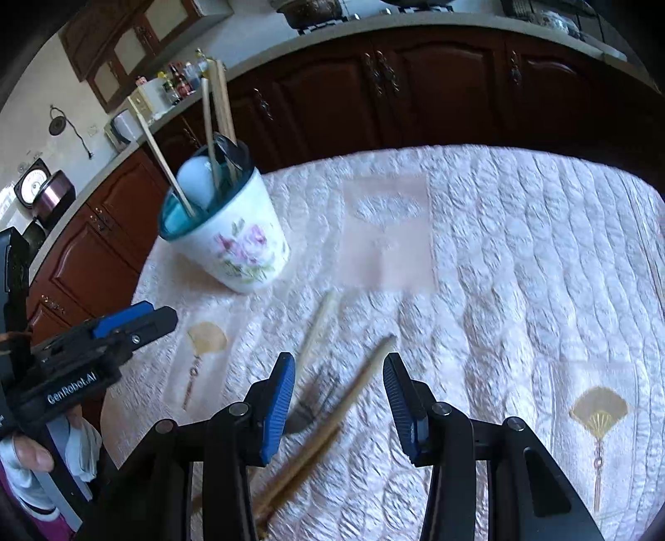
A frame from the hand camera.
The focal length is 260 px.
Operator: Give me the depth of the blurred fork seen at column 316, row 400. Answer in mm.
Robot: Around 189mm.
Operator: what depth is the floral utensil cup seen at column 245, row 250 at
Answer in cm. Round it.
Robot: Around 23cm.
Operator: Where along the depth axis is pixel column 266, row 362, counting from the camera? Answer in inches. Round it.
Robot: Around 9in.
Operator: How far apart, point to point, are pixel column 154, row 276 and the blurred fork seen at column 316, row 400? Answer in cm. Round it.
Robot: Around 35cm.
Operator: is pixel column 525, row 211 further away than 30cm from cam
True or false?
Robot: False.
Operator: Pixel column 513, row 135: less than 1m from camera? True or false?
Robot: True.
